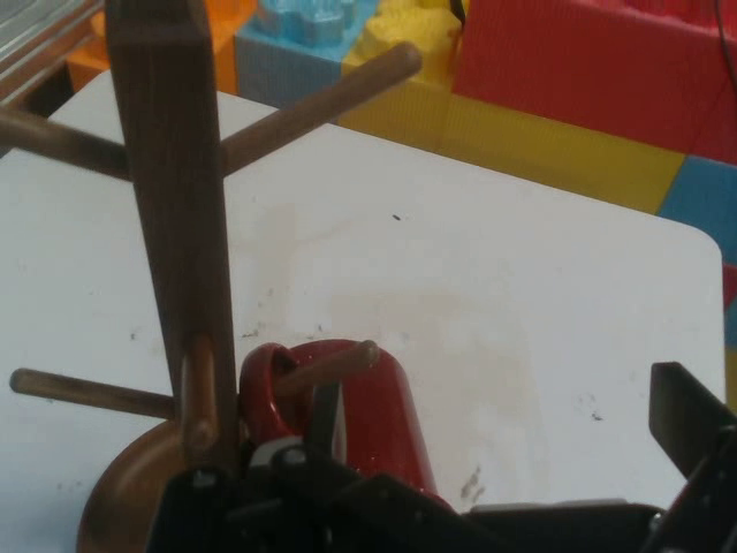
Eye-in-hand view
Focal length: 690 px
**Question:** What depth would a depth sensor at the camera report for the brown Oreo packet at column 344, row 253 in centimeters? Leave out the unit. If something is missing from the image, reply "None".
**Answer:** None

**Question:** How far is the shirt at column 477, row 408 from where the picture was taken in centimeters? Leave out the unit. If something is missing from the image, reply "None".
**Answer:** None

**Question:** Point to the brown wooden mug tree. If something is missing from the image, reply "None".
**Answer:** column 173, row 232

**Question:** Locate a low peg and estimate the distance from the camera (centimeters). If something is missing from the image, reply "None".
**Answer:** column 328, row 365, 27.9 cm

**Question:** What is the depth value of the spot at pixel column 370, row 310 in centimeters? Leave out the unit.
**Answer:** 51.1

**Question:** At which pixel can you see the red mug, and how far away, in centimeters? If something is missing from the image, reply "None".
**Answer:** column 369, row 415, 31.1 cm

